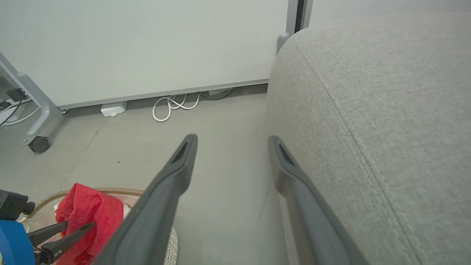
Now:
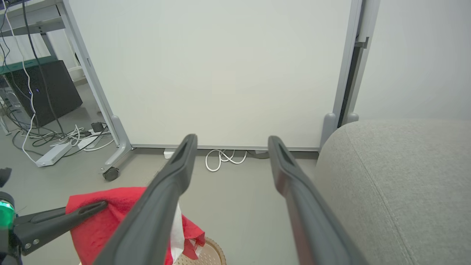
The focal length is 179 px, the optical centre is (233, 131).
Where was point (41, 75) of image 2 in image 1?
out of view
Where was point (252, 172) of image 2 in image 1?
[207, 116]
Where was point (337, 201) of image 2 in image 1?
[284, 122]
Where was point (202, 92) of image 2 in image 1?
[121, 21]
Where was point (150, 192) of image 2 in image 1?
on the gripper
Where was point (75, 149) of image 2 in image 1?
out of view
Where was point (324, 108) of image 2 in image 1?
[277, 28]
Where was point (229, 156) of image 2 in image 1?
[179, 103]
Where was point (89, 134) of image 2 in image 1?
[8, 104]
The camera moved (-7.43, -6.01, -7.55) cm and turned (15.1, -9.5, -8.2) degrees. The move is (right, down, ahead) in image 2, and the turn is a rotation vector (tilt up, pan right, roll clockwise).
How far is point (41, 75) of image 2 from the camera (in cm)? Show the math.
Same point in image 1: out of view, so can't triangulate
Depth ≈ 143.5 cm
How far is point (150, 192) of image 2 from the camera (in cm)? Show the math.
Same point in image 1: it moves with the camera, so can't triangulate
Depth ≈ 6.9 cm
